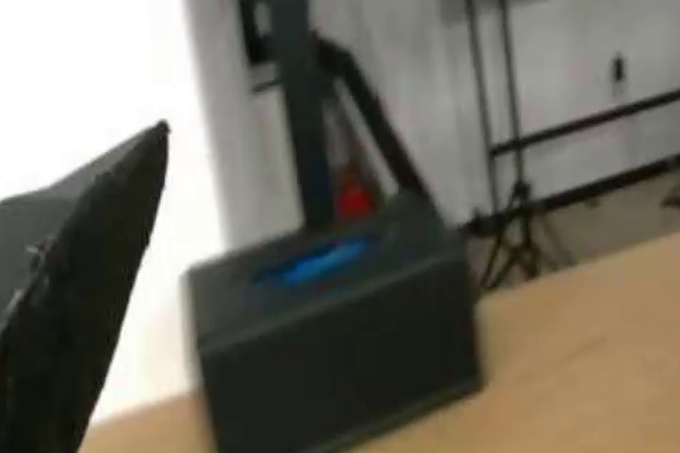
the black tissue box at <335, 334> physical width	19 centimeters
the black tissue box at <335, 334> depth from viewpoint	46 centimeters
